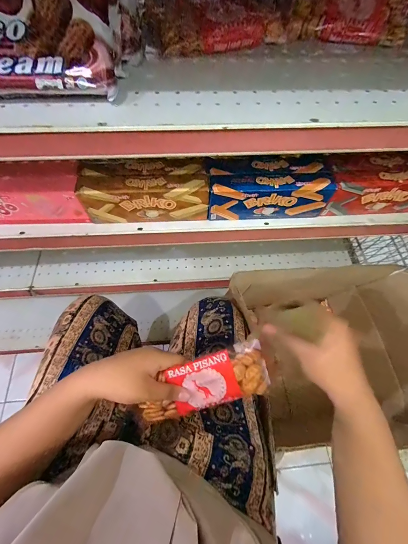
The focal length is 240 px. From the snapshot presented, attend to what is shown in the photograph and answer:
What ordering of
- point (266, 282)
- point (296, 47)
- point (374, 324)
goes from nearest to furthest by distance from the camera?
point (296, 47) → point (266, 282) → point (374, 324)

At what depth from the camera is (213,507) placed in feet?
0.801

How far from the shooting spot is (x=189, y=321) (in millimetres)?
494

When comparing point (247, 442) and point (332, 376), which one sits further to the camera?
point (247, 442)

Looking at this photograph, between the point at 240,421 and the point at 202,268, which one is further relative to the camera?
the point at 202,268

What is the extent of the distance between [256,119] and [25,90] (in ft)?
0.859

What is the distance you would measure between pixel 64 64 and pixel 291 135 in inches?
10.26

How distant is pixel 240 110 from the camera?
289mm

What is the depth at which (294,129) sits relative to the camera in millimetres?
286

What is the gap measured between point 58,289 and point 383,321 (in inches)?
34.06

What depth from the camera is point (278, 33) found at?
0.345 m

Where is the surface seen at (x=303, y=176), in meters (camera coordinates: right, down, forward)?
(0.167, -0.161, 0.406)

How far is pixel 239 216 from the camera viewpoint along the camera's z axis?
1.495ft

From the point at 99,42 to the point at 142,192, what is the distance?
17.9cm

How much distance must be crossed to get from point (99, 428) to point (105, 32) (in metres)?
0.526

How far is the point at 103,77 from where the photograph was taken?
0.265 m

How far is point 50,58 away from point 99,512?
0.439m

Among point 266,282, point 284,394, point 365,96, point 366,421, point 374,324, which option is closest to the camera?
point 366,421

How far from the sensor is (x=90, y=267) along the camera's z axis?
66.7 cm

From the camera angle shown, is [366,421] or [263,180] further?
[263,180]

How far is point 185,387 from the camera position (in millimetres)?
316

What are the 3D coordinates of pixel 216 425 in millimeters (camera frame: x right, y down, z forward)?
(20, 243, 384)

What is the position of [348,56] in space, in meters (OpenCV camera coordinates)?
(0.208, -0.310, 0.349)
